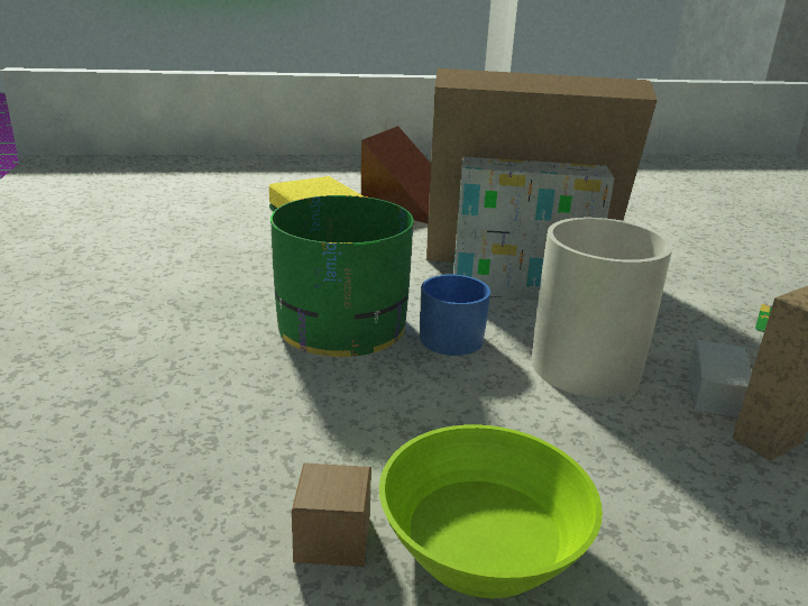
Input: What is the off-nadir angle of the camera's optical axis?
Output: approximately 64 degrees
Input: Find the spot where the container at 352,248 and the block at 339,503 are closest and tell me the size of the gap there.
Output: approximately 0.152 meters
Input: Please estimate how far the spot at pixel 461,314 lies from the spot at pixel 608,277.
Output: approximately 0.106 meters
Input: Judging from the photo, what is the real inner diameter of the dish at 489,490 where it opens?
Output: approximately 0.097 meters
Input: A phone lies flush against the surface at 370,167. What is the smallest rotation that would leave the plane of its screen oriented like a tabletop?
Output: approximately 90 degrees
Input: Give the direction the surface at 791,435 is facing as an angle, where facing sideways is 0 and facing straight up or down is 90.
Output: approximately 0 degrees
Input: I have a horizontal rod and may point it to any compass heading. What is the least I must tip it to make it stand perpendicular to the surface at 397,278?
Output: approximately 1 degree
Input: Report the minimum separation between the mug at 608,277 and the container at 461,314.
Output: approximately 0.034 meters
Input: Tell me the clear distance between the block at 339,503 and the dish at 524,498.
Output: approximately 0.005 meters
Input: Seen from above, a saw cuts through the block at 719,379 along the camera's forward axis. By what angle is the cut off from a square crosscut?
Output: approximately 74 degrees
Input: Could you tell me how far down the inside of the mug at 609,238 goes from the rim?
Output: approximately 0.093 meters
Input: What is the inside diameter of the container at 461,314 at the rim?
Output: approximately 0.045 meters
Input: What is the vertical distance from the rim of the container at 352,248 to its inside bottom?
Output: approximately 0.078 meters
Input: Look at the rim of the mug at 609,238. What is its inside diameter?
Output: approximately 0.071 meters
